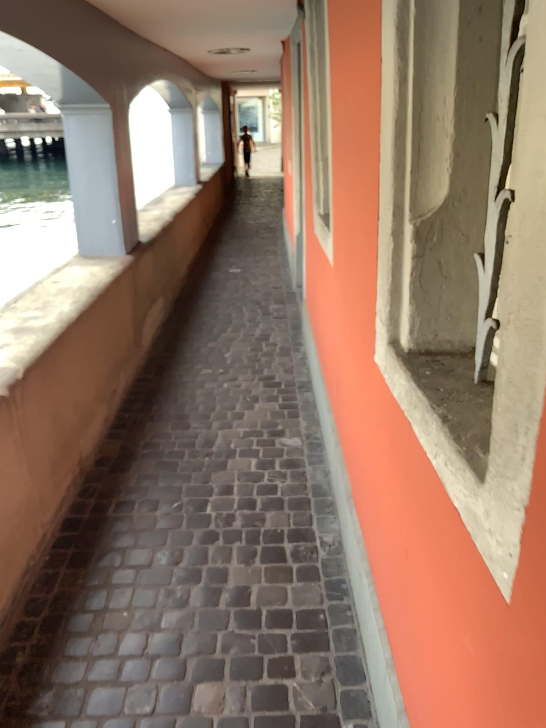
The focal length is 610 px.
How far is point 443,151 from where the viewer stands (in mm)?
1198

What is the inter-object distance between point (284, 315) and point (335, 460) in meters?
2.06

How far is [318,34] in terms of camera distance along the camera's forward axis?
8.32ft

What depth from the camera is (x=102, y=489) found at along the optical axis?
101 inches

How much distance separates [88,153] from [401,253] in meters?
2.86

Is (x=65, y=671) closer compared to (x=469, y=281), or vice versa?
(x=469, y=281)

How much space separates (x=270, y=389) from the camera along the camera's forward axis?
11.3 feet

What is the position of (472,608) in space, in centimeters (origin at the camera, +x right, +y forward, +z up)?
(28, 85, -35)

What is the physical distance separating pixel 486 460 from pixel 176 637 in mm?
1387

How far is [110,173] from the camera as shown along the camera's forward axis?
3.65m

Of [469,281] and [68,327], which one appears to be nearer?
[469,281]

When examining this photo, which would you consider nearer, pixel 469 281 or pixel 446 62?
pixel 446 62

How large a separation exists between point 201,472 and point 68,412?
2.04ft

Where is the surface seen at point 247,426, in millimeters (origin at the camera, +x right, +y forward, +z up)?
(-121, 3045, -350)

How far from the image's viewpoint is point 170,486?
102 inches

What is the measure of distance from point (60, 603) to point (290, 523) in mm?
849

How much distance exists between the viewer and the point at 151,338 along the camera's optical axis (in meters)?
4.22

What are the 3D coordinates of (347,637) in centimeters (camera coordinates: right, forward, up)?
(22, 181, -83)

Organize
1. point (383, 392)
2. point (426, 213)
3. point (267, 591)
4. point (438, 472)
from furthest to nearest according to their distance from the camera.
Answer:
point (267, 591)
point (383, 392)
point (426, 213)
point (438, 472)

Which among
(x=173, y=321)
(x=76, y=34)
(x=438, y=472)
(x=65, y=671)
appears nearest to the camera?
(x=438, y=472)

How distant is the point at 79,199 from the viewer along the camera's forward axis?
148 inches

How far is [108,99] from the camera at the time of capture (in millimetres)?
3443

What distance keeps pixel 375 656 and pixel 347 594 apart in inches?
14.5
